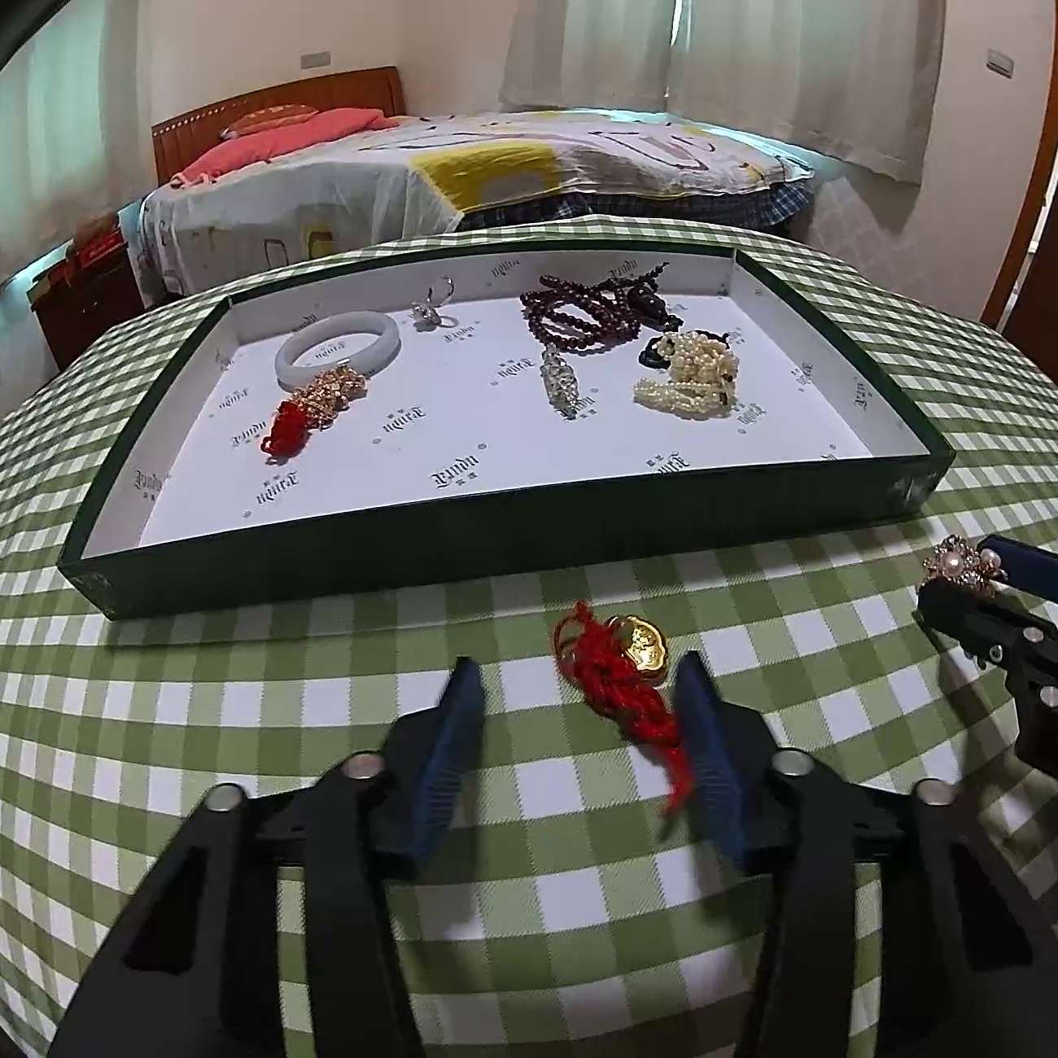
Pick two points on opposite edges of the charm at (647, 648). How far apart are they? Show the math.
True span ≈ 2.0 cm
Opposite edges: (623, 616), (665, 673)
Apparent span = √((665 − 623)² + (673 − 616)²) = 71 px
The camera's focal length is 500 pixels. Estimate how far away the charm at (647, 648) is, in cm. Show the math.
Distance = focal length × true span ÷ apparent span = 500 × 2.0 ÷ 71 = 14.1 cm
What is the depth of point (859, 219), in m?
1.185
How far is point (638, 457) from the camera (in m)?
0.185
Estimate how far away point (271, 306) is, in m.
0.236
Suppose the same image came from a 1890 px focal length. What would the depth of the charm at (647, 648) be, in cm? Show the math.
Distance = focal length × true span ÷ apparent span = 1890 × 2.0 ÷ 71 = 53.2 cm
